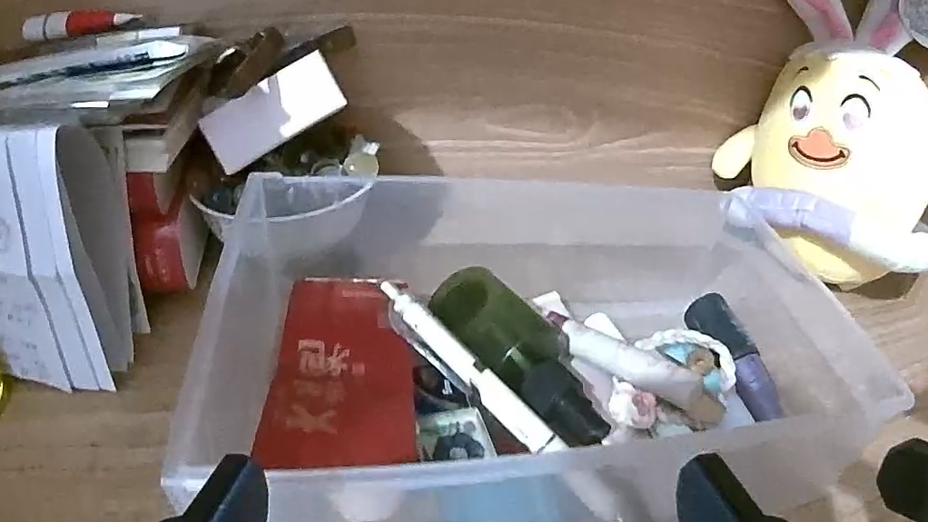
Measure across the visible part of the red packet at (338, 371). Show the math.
Physical size ≈ 5.4 cm
Opposite edges: (273, 374), (412, 369)
Size in pixels = sqrt((412 - 273)^2 + (374 - 369)^2) = 139 px
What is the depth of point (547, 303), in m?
0.297
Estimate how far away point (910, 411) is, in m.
0.268
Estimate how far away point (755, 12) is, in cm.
34.8
